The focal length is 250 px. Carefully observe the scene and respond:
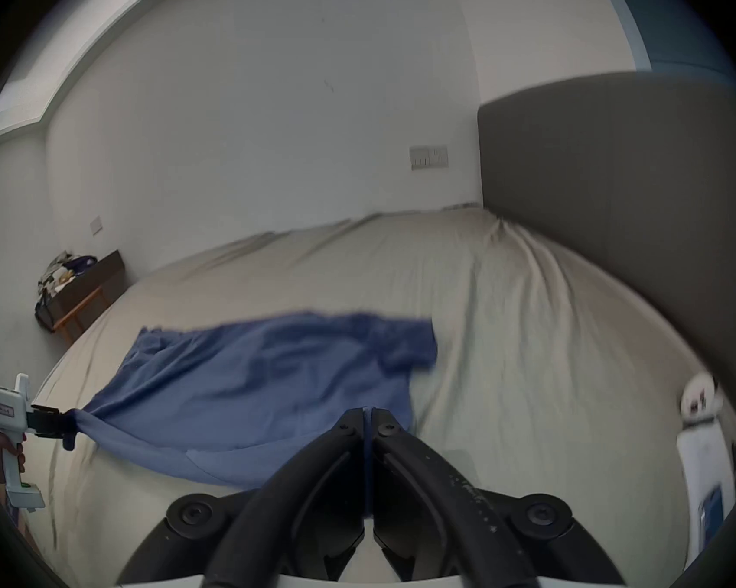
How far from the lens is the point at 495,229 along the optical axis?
74.7 cm

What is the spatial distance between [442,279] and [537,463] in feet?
1.265

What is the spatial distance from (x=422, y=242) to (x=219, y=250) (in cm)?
97.4

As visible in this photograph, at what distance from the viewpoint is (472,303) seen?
1.336 feet

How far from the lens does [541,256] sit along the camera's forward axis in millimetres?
525

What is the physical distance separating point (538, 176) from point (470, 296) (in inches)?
20.80

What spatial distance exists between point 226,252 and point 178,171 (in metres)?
0.578

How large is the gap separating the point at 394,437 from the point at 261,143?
1237 millimetres

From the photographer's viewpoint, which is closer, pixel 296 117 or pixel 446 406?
pixel 446 406

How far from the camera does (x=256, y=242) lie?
1031 mm

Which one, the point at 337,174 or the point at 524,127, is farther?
the point at 337,174

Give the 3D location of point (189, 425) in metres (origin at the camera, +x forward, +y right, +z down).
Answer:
(0.242, -0.242, 0.173)

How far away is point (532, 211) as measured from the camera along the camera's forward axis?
668 mm

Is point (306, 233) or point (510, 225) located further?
point (306, 233)

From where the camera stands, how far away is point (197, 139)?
87.4 centimetres

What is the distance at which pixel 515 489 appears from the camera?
5.80 inches

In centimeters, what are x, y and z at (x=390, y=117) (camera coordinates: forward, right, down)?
(90.0, 9.3, -77.4)

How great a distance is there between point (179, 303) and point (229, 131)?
32.96 inches

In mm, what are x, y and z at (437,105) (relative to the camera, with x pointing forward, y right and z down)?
(863, 303, -848)

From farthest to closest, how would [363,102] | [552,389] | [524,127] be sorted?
[363,102] > [524,127] > [552,389]

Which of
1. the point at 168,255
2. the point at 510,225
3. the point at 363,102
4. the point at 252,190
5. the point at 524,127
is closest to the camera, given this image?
the point at 524,127

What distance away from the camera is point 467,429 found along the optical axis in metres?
0.216

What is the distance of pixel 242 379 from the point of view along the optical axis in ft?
0.988
